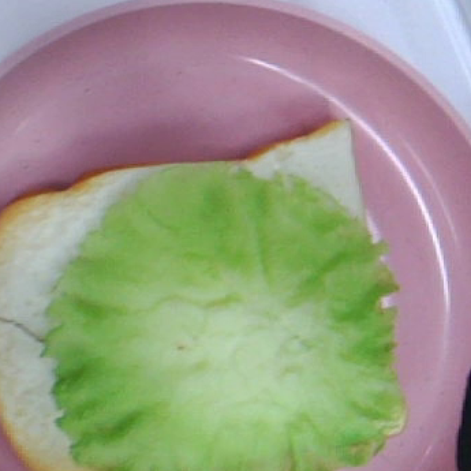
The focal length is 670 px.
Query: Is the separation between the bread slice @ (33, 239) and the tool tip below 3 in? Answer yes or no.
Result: no
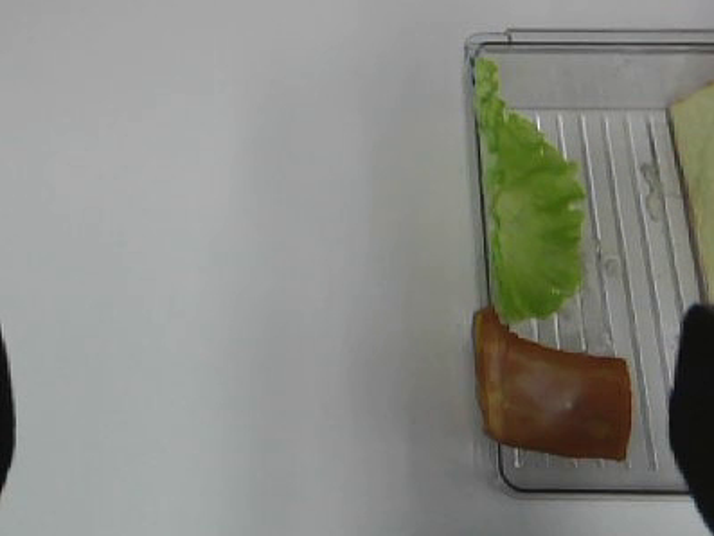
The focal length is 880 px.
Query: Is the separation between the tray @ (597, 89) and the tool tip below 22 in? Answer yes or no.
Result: yes
